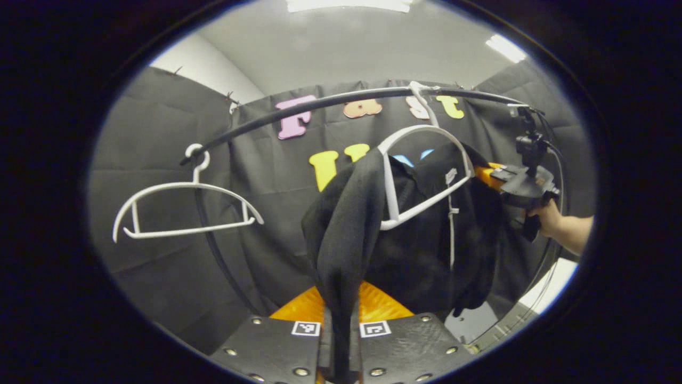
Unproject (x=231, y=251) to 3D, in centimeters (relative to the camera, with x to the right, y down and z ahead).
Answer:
(-59.1, 35.2, 74.3)

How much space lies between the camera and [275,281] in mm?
840

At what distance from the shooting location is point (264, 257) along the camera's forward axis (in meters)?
0.85

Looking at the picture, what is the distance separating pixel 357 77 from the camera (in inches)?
75.83

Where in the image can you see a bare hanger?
[181, 208]

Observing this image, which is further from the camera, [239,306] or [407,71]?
[407,71]

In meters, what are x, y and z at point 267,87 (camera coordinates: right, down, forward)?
(-1.190, -1.968, 2.074)

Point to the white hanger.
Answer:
(421, 176)

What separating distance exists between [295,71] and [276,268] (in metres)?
2.62

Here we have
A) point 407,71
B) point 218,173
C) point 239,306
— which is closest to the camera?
point 239,306

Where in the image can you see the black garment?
[426, 234]

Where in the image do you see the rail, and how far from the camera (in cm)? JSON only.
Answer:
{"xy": [330, 100], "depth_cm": 22.8}

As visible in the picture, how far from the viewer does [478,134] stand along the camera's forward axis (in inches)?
27.75

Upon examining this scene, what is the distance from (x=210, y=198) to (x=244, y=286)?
592mm

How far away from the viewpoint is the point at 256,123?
0.789 feet

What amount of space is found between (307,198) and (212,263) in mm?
658

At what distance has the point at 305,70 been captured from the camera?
68.33 inches

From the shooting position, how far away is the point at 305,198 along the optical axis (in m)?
0.88

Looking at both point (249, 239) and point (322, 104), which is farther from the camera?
point (249, 239)

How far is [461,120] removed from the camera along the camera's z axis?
0.73 meters

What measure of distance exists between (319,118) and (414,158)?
608mm
